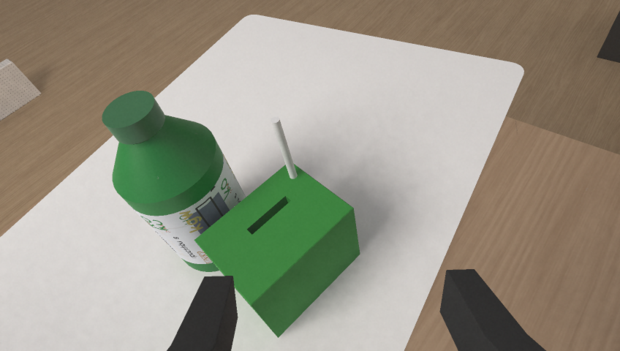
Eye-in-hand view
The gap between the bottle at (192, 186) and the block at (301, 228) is 0.2 inches.
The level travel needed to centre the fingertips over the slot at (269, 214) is 4.0 inches.
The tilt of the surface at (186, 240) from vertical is 0°.
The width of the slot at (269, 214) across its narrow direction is 0.2 inches.
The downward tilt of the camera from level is 51°.
